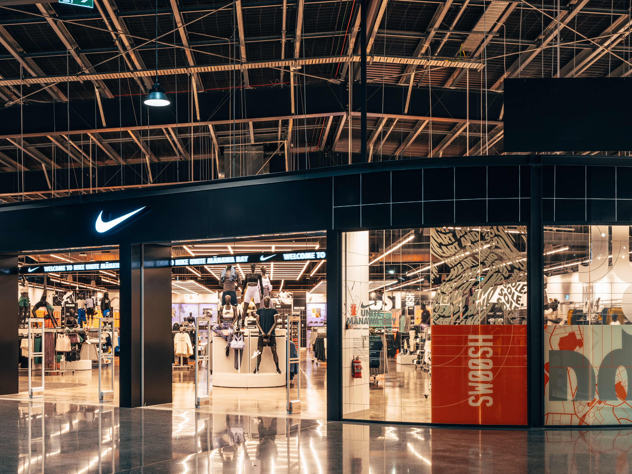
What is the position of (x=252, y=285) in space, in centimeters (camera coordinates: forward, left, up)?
(1334, 124, -94)

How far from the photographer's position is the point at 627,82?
33.8 feet

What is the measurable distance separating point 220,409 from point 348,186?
14.5 ft

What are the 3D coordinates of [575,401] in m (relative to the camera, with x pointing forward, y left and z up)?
(10.00, -3.64, -2.32)

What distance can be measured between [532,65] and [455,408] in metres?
7.62

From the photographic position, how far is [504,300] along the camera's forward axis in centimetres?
1000

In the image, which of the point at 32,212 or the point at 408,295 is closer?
the point at 408,295

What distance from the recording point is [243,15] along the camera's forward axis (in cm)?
1184

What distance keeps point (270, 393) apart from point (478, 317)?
6088 millimetres

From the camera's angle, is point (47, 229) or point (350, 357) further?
point (47, 229)

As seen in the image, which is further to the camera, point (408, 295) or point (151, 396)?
point (151, 396)

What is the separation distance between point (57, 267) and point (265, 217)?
4.96m

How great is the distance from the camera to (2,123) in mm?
14601

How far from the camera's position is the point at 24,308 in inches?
667

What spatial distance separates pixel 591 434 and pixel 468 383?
1687 millimetres

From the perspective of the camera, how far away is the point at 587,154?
1130 cm

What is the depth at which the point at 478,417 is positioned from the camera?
9.89m

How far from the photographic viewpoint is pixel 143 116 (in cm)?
1457

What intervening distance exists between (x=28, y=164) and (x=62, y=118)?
6794mm

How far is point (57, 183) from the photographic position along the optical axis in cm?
1949

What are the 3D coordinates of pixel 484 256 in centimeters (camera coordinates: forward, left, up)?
(1008, -240, -28)
